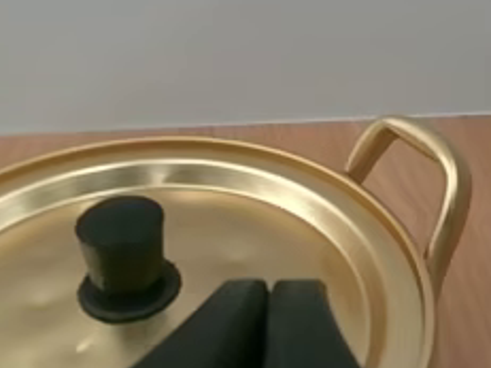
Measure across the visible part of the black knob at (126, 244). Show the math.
Real span ≈ 3.1 cm
Endpoints: (124, 196), (131, 319)
Apparent span = √((131 − 124)² + (319 − 196)²) = 123 px
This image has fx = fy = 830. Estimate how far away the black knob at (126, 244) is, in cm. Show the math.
Depth = focal length × real span ÷ apparent span = 830 × 3.1 ÷ 123 = 20.9 cm
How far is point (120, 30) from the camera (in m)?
0.41
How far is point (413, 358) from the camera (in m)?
0.20
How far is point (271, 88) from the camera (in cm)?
43.9
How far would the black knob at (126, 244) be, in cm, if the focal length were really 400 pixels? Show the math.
Depth = focal length × real span ÷ apparent span = 400 × 3.1 ÷ 123 = 10.1 cm
